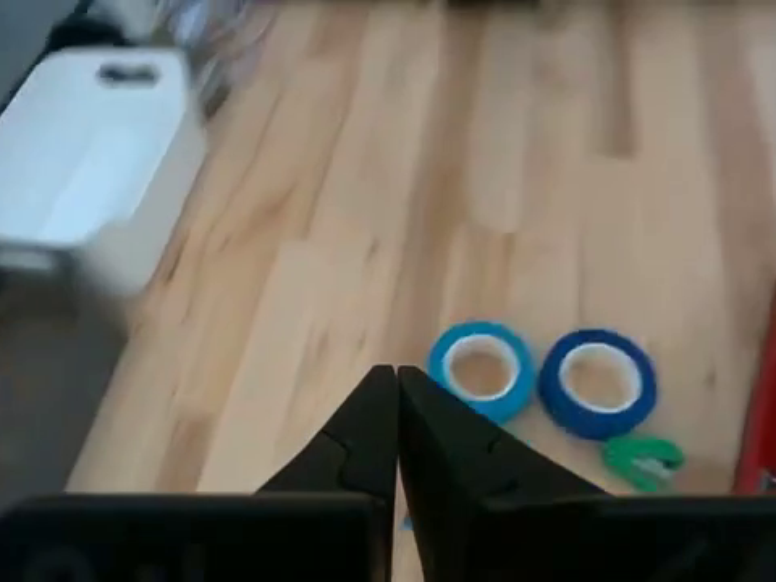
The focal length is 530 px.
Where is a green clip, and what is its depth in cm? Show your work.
Position in the image: (642, 458)
Edge pixels: (626, 479), (654, 438)
Size in pixels = sqrt((654 - 626)^2 + (479 - 438)^2) = 50 px
Real size: about 2.8 cm
Depth = focal length * real size / size in pixels = 530 * 2.8 / 50 = 29.7 cm
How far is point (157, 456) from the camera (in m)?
0.338
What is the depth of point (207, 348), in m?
0.373
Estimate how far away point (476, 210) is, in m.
0.401
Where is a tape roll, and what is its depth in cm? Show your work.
Position in the image: (477, 337)
Edge pixels: (443, 334), (529, 397)
Size in pixels = sqrt((529 - 443)^2 + (397 - 334)^2) = 107 px
Real size: about 6.2 cm
Depth = focal length * real size / size in pixels = 530 * 6.2 / 107 = 30.7 cm
